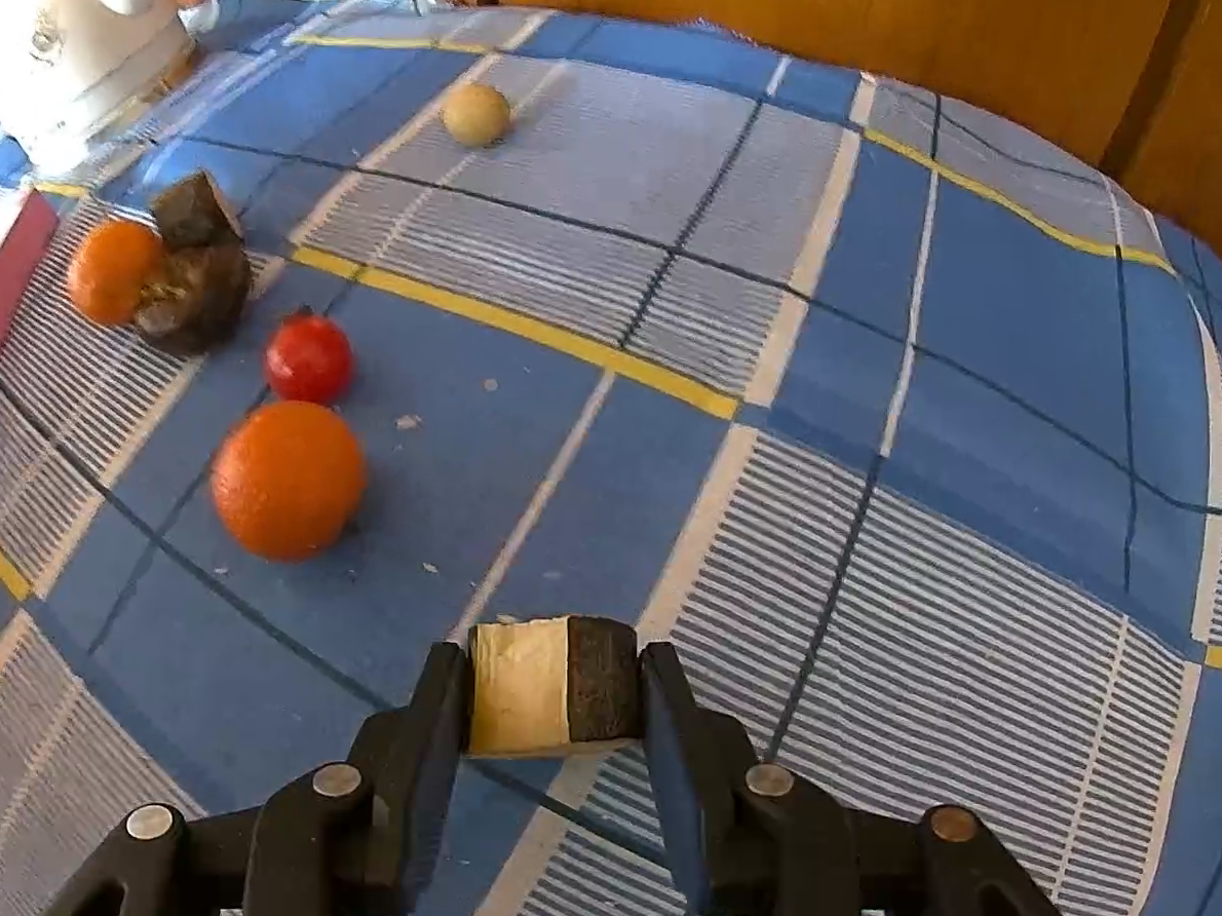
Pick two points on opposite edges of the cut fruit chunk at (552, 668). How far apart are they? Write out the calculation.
Real size ≈ 2.5 cm
Opposite edges: (551, 617), (555, 756)
Size in pixels = √((555 - 551)² + (756 - 617)²) = 139 px
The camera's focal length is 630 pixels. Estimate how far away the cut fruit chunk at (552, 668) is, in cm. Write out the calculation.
Depth = focal length · real size / size in pixels = 630 · 2.5 / 139 = 11.3 cm
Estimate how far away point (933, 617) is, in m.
0.135
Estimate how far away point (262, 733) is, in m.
0.138
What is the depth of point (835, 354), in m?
0.167
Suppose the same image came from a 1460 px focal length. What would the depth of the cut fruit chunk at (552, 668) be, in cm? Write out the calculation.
Depth = focal length · real size / size in pixels = 1460 · 2.5 / 139 = 26.3 cm
